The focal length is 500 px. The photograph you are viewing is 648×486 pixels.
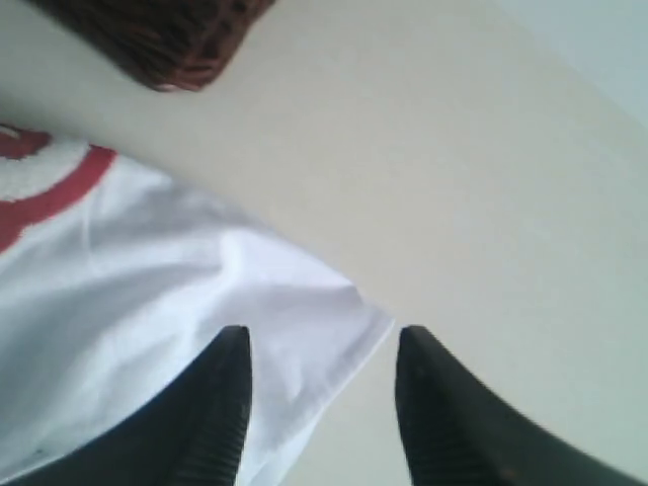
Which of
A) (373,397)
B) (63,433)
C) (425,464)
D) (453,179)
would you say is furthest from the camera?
(453,179)

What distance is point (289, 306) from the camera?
10.33 inches

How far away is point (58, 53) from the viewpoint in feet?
0.85

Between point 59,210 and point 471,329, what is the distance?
235 mm

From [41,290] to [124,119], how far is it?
0.316ft

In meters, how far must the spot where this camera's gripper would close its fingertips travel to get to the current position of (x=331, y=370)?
0.15

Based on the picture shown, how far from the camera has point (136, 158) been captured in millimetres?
258

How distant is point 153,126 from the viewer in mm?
268

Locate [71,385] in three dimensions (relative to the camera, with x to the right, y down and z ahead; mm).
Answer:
(-100, 65, 201)

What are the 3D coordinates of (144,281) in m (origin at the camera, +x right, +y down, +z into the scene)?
(-0.082, 0.027, 0.232)

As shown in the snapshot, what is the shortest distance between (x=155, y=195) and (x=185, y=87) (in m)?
0.06

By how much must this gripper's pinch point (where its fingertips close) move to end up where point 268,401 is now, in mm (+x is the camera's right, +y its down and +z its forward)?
(-27, 52, 122)

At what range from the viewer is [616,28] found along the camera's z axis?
398mm

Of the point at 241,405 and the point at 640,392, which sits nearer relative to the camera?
the point at 241,405

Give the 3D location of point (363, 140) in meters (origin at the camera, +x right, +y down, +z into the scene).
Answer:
(0.027, -0.054, 0.323)

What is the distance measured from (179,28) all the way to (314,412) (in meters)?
0.20

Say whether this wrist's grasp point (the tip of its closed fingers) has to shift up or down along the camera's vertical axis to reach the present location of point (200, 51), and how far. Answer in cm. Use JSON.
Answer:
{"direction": "up", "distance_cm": 11.8}

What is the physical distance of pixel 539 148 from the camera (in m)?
0.39

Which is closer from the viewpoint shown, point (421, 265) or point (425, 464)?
point (425, 464)

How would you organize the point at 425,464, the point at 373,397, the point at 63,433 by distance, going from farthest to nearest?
1. the point at 373,397
2. the point at 63,433
3. the point at 425,464

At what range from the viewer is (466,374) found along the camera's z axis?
0.09 metres

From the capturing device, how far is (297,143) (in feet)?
0.99

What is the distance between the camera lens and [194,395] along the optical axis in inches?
3.31

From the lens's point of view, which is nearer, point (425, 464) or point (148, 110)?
point (425, 464)

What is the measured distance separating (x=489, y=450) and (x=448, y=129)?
0.31 meters

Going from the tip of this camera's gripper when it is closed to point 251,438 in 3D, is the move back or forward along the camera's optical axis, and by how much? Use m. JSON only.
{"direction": "forward", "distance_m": 0.114}

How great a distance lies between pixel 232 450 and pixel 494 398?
0.169 ft
